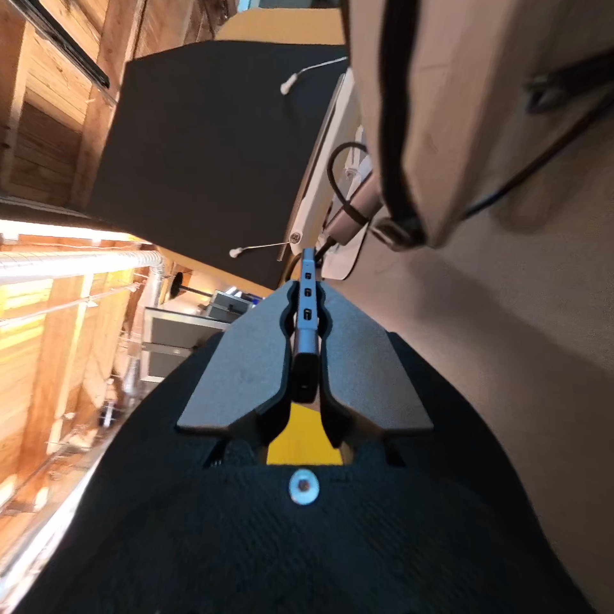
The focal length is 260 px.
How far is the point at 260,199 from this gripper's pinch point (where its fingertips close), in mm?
209

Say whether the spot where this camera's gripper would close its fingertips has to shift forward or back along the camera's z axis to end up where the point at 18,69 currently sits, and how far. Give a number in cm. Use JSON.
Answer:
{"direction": "forward", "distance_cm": 193.8}

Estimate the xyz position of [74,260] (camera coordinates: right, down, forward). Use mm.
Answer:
(-2394, -475, 2650)

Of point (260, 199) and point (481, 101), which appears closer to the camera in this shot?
point (481, 101)

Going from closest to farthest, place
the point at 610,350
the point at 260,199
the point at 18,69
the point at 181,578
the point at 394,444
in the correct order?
the point at 181,578 → the point at 394,444 → the point at 610,350 → the point at 260,199 → the point at 18,69

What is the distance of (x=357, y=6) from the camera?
8.3 cm

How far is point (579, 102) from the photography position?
124mm

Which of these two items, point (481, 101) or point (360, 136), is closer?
point (481, 101)

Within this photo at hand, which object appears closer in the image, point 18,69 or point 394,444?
point 394,444

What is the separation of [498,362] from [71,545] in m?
0.154

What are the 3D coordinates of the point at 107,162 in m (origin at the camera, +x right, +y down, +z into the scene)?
(-0.357, -0.258, 0.460)

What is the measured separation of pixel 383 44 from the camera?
75mm

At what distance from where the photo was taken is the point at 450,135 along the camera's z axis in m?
0.062

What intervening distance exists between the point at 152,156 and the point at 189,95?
0.104 meters

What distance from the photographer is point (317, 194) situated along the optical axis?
276 millimetres

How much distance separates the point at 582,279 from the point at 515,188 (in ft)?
0.230

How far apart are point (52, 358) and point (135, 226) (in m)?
4.881

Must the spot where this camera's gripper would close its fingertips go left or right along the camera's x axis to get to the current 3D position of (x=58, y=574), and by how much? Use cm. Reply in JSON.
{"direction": "left", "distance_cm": 4.1}

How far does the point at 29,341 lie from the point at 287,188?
490.9 centimetres

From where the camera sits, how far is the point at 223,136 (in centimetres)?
34.0

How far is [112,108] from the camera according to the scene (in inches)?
127.50

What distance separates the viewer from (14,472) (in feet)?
12.879

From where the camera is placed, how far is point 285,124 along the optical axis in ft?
1.009

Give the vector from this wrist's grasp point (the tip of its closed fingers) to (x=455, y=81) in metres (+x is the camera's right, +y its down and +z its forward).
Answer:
(0.032, -0.033, -0.097)

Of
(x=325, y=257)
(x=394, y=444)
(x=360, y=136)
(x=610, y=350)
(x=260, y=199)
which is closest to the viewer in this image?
(x=394, y=444)

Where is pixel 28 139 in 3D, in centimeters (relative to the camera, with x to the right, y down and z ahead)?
(-284.9, -171.6, 263.6)

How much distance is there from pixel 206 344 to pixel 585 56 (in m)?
0.130
